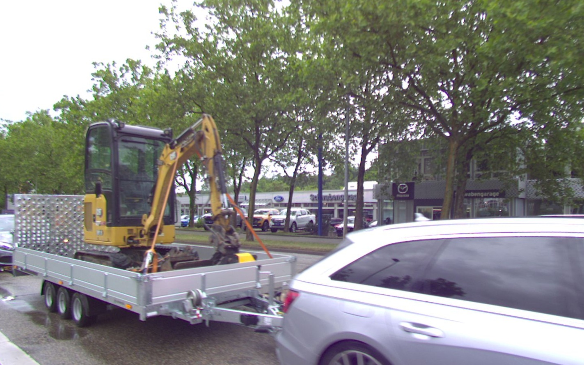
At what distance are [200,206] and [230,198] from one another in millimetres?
397

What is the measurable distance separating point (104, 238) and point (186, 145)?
78.9 inches

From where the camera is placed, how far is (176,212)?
6701mm

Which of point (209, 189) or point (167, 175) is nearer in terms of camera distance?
point (209, 189)

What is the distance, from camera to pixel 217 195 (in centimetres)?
502

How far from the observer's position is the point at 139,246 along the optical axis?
6.15 meters

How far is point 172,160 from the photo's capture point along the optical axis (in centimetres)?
570

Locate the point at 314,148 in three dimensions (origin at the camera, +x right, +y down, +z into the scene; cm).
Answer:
(96, -141, 1768)

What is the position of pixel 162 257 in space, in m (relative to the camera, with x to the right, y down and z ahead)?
(-2.00, 1.14, 6.47)

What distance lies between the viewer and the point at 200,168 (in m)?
5.02

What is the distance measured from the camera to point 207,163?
200 inches

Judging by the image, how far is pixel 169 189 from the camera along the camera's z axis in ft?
19.6

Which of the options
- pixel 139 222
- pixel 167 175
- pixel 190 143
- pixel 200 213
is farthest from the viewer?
pixel 139 222

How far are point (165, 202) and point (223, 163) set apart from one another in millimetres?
819

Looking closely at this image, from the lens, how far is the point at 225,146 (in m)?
5.22

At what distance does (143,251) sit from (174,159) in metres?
1.57

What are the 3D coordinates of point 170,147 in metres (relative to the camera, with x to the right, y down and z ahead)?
(-1.66, -0.46, 5.83)

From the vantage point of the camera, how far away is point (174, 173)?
233 inches

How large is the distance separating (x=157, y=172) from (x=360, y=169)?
768 inches

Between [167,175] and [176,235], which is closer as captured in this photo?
[167,175]

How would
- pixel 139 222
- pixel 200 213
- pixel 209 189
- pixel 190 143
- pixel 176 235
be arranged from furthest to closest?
pixel 176 235
pixel 139 222
pixel 190 143
pixel 209 189
pixel 200 213

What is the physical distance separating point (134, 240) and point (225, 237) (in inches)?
88.2

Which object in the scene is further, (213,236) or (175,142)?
(175,142)
